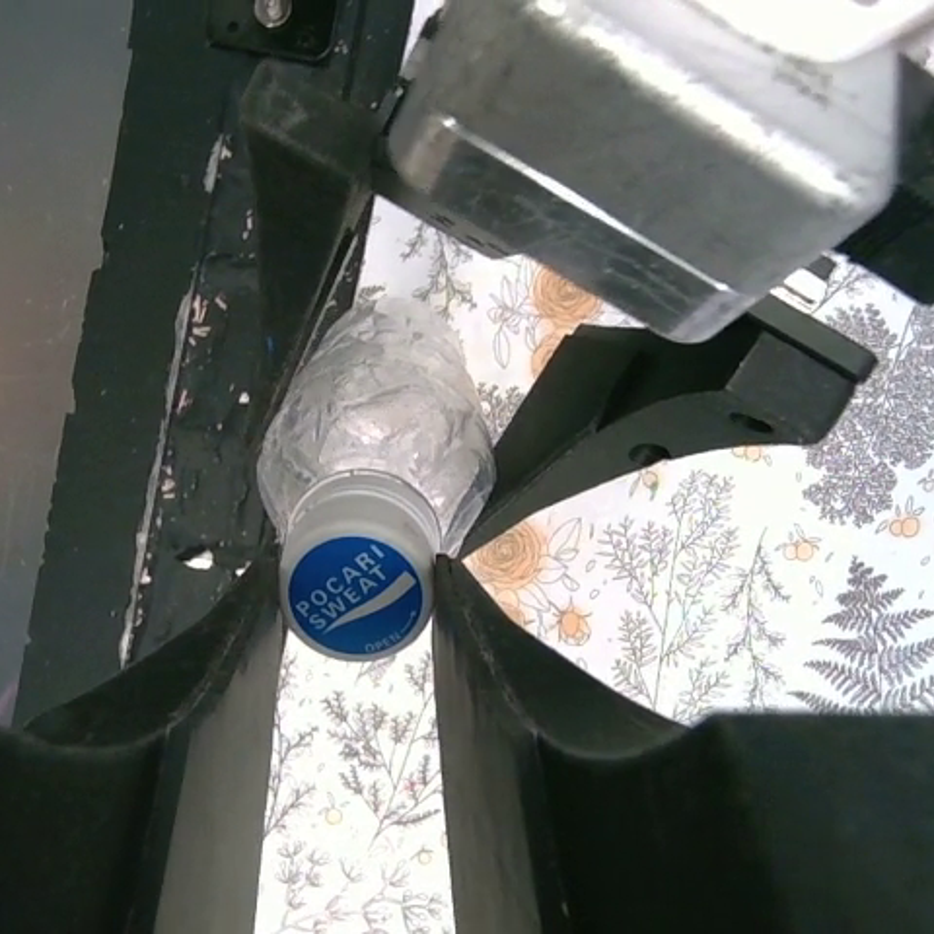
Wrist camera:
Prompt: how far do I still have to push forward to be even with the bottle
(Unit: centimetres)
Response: 2.8 cm.

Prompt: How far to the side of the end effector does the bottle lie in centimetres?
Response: Right 0.3 cm.

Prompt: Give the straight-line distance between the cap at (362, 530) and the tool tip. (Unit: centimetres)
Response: 1.5 cm.

